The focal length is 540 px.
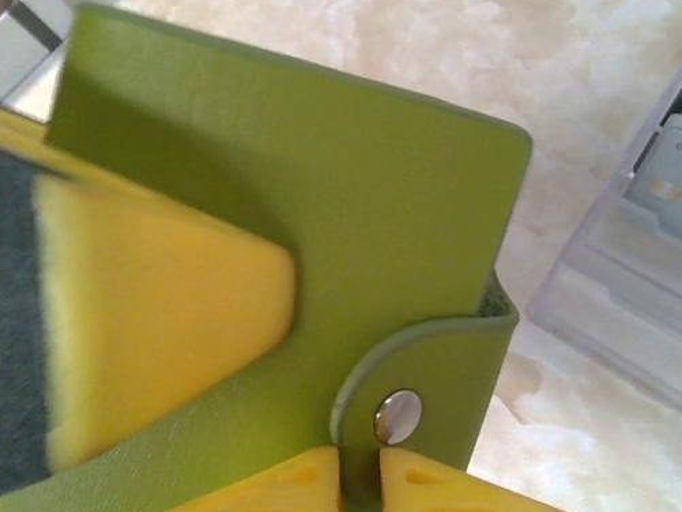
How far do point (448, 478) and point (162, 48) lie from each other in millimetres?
75

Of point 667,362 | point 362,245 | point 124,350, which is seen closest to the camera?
point 124,350

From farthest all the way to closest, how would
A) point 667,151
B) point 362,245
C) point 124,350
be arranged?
point 667,151 → point 362,245 → point 124,350

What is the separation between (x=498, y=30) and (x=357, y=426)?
298 mm

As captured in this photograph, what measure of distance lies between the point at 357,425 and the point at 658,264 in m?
0.224

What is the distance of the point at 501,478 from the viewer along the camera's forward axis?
0.786 ft

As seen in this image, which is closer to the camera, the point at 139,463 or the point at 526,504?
the point at 526,504

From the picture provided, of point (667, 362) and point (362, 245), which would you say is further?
point (667, 362)

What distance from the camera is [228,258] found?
0.247ft

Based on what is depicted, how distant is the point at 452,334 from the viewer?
8.9cm

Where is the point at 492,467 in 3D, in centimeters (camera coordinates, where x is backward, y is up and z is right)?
(-24.2, -9.8, 7.0)

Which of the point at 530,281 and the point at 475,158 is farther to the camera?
the point at 530,281

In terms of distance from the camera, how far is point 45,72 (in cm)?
40.4

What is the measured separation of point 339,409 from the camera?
8.5cm

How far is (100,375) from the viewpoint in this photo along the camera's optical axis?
6.4 centimetres

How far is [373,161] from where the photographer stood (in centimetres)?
8.4

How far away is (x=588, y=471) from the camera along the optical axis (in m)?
0.231

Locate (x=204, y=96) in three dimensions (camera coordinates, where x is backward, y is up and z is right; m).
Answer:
(-0.081, 0.024, -0.020)

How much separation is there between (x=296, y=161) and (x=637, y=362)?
0.222 meters

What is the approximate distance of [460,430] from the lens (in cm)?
9.5

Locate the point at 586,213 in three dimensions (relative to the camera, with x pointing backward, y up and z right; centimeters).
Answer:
(-27.0, 2.2, 12.5)

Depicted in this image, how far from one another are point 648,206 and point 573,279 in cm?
4.9
